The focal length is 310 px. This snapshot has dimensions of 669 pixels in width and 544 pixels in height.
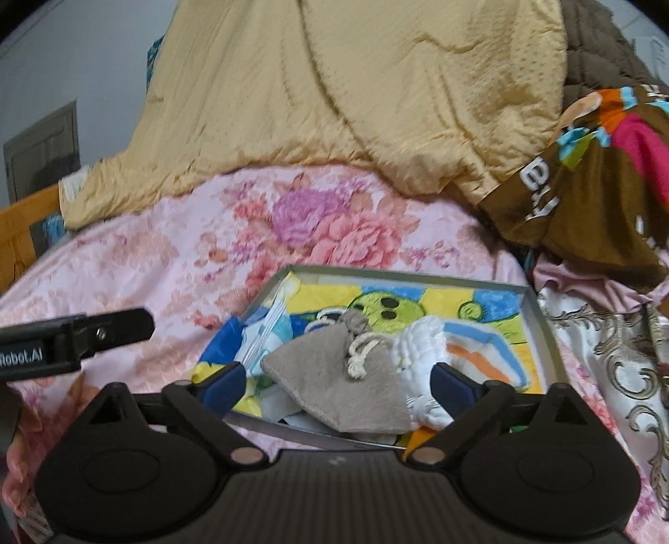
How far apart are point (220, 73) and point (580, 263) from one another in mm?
895

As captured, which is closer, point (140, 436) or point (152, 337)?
point (140, 436)

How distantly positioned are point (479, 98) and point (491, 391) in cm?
72.5

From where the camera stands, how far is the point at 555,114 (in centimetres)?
41.2

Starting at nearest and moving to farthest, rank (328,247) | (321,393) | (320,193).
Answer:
(321,393) → (328,247) → (320,193)

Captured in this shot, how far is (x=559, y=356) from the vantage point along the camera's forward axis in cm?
26.6

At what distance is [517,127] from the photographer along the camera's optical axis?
0.466m

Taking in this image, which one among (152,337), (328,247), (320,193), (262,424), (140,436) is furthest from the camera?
(320,193)

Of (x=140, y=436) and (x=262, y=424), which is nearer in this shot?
(x=140, y=436)

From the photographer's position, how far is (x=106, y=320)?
12.4 centimetres

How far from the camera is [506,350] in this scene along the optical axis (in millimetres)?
239

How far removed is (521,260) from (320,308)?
350 millimetres

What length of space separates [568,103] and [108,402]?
0.744 m

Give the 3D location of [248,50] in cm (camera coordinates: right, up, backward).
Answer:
(-23.1, 61.8, -59.5)

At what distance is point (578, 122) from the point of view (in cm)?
37.1

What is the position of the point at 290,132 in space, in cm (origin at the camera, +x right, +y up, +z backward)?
(-9.8, 32.3, -56.6)

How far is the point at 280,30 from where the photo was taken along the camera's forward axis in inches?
24.45

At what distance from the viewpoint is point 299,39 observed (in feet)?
2.074

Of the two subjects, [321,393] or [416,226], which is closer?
[321,393]

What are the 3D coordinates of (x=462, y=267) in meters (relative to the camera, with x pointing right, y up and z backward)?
(0.195, 0.037, -0.463)

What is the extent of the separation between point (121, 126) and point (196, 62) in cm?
52.3

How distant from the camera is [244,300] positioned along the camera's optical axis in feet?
1.295

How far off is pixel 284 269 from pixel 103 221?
1.449 feet
